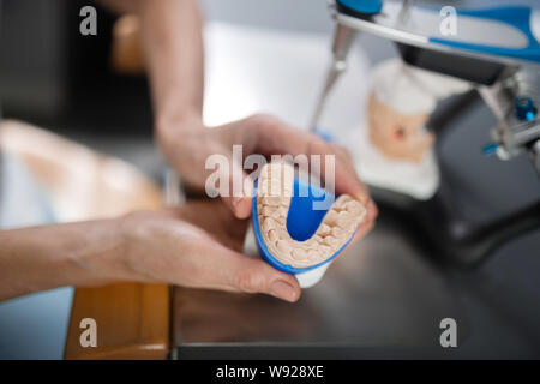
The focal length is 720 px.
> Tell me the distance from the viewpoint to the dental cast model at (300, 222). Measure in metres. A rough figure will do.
0.45
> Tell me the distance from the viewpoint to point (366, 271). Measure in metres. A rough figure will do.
0.54
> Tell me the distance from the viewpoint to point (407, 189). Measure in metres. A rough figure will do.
0.59
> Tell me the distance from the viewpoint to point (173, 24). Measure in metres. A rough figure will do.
0.63
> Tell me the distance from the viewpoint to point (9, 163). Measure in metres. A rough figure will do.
0.62
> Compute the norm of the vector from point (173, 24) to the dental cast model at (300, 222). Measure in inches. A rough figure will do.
11
